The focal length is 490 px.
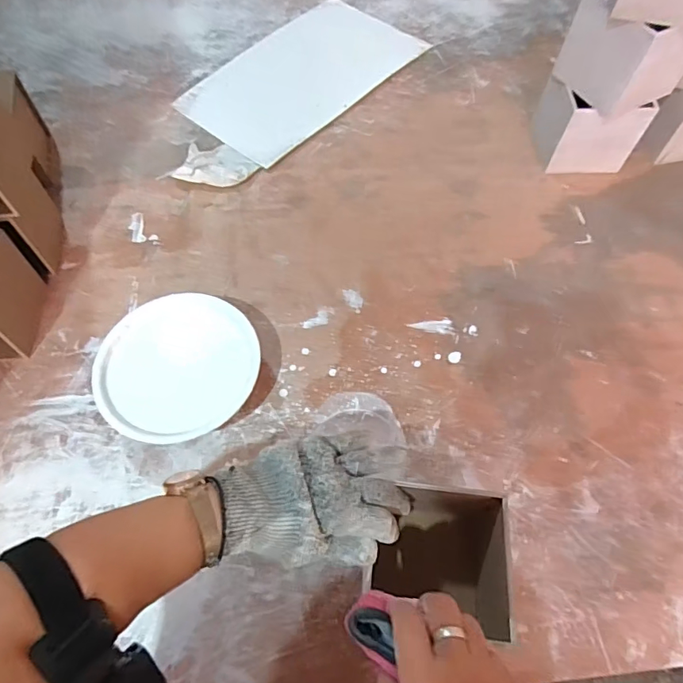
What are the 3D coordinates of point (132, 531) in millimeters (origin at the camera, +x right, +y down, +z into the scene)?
(-123, 111, 284)

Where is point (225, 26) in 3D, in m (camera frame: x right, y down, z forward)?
(-0.214, -0.579, 0.898)

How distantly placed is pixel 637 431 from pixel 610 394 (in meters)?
0.05

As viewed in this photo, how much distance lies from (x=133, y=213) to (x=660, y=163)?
79.0cm

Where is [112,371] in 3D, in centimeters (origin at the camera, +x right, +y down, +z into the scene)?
(-24.5, 3.2, 51.8)

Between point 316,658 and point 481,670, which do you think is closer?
point 481,670

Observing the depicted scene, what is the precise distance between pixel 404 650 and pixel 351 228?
1.687 feet

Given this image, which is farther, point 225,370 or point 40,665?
point 225,370

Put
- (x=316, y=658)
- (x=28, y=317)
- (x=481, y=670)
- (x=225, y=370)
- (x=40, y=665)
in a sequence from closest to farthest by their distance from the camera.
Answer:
(x=40, y=665), (x=481, y=670), (x=316, y=658), (x=225, y=370), (x=28, y=317)

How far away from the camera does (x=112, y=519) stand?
0.961 ft

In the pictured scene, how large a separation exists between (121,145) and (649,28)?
71.4 cm

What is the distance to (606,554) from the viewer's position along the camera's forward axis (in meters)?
0.49

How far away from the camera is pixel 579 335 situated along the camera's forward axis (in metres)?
0.61

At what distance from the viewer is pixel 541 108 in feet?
2.47

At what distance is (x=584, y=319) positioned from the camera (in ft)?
2.04

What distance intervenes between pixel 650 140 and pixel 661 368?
1.190ft

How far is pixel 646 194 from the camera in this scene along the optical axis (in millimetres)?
728

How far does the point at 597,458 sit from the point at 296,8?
3.079 feet

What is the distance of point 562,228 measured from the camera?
690mm

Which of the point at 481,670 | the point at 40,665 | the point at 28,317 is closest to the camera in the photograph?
the point at 40,665

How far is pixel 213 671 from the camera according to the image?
0.43m

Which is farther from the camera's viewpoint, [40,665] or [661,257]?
[661,257]

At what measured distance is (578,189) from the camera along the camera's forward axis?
0.73 metres
